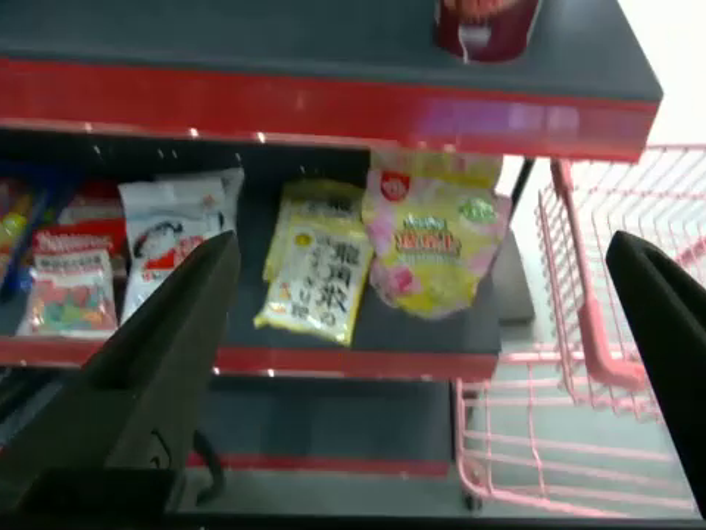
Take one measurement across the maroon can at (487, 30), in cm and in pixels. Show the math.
Actual size ≈ 5.9 cm
Edge pixels: (436, 30), (531, 30)
Size in the image = 531 − 436 = 95 px
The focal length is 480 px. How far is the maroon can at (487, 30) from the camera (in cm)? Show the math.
Distance = focal length × actual size / size in the image = 480 × 5.9 / 95 = 29.8 cm
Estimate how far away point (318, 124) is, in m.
0.306
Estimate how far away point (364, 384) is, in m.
1.012
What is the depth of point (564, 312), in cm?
55.1
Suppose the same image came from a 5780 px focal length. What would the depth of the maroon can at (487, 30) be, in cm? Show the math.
Distance = focal length × actual size / size in the image = 5780 × 5.9 / 95 = 359.0 cm
